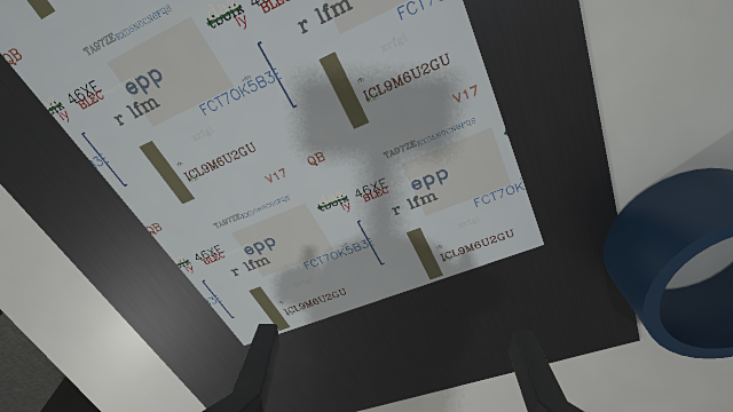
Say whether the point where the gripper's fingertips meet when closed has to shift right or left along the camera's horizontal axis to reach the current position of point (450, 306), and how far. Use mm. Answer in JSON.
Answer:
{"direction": "right", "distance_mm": 45}

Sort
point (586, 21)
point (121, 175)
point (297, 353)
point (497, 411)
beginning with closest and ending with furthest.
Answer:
1. point (586, 21)
2. point (121, 175)
3. point (297, 353)
4. point (497, 411)

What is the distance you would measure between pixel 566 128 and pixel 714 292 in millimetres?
144

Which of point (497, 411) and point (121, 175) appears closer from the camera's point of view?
point (121, 175)

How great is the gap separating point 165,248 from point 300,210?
8.9 cm

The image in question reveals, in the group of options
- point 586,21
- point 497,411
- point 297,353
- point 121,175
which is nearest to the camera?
point 586,21

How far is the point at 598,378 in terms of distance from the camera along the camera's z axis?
0.331 metres

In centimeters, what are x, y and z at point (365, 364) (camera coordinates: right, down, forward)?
(0.0, 11.3, 32.8)

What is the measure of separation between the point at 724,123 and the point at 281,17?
227 millimetres

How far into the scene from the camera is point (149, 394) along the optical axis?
0.352 metres

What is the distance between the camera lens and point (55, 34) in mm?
218

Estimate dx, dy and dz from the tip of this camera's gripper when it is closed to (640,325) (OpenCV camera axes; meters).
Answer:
(0.173, 0.036, 0.155)

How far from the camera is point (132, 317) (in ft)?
1.017

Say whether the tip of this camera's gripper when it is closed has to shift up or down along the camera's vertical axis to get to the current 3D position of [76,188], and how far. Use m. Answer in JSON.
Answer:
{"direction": "up", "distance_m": 0.053}

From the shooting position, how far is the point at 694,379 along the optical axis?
0.330m

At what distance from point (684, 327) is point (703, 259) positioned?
0.157 ft

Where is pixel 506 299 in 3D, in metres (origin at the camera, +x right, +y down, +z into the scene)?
(0.090, 0.060, 0.294)

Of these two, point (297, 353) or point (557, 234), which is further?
point (297, 353)

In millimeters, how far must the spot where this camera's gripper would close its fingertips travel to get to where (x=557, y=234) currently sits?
159

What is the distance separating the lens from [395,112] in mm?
234

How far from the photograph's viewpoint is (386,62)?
0.725 feet

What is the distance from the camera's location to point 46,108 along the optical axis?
237 millimetres

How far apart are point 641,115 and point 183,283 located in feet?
0.918

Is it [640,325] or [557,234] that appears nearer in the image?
[557,234]

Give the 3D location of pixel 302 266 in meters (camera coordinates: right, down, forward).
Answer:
(-0.039, 0.037, 0.284)

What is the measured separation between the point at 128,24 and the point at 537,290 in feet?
0.883

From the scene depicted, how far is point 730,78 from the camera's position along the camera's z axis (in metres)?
0.223
